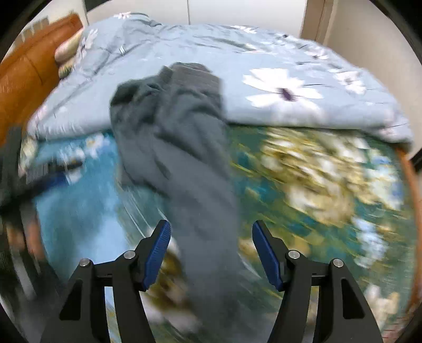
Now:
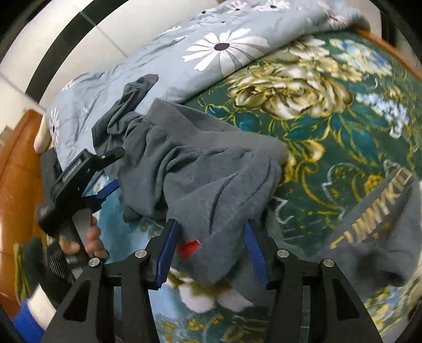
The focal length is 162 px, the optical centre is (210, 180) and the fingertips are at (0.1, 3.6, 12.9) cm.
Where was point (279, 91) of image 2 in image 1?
[303, 176]
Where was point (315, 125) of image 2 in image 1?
[311, 227]
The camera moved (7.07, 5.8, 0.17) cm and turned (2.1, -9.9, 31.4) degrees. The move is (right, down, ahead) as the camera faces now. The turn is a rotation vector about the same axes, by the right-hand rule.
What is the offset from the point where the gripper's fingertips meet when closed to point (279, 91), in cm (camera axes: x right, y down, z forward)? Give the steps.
Match in image 1: (303, 176)
Lens distortion: large, but it mostly cancels out here
Corrected for the turn = (303, 176) rotated by (-2.1, 9.9, -31.4) degrees = (326, 120)
Parallax in x = 326 - 279 = 47 px
Pixels from centre = 326 - 210 = 116 px
Depth = (focal length · move right - pixels from centre · move ahead) / parallax = (162 · 7.07 - 116 · 0.17) / 47 = (1145.34 - 19.72) / 47 = 1125.62 / 47 = 23.9 cm
Right of the camera ≈ 12.5 cm
Down from the camera ≈ -16.1 cm
From the fingertips = (right, down, depth) - fingertips = (12.5, -16.1, 23.9) - (0.1, 3.6, 12.9) = (12.4, -19.7, 11.0) cm
Between the fingers? no
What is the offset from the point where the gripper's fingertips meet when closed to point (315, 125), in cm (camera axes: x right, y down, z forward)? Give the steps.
Match in image 1: (311, 227)
Lens distortion: too large to triangulate
Depth by eye ≈ 19.3 cm
Right of the camera ≈ 15.6 cm
Down from the camera ≈ -8.3 cm
From the fingertips = (right, down, depth) - fingertips = (15.6, -8.3, 19.3) - (0.1, 3.6, 12.9) = (15.5, -11.9, 6.4) cm
Between the fingers? no
